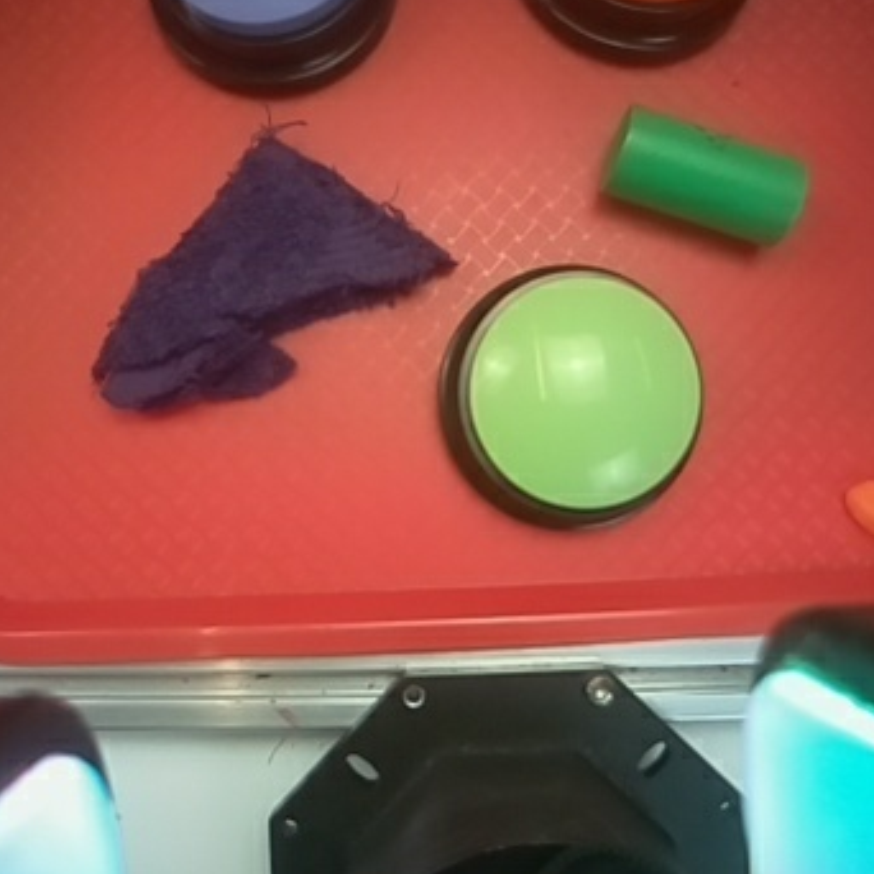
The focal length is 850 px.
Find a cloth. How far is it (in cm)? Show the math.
Pixel: (259, 279)
Edge pixels: (175, 410), (361, 195)
Span in the image = sqrt((361 - 175)^2 + (410 - 195)^2) = 284 px
True span ≈ 9.5 cm
Distance from the camera = focal length * true span / span in the image = 850 * 9.5 / 284 = 28.4 cm
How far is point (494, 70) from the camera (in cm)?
29.3
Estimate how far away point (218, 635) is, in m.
0.267
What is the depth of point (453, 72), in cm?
29.2
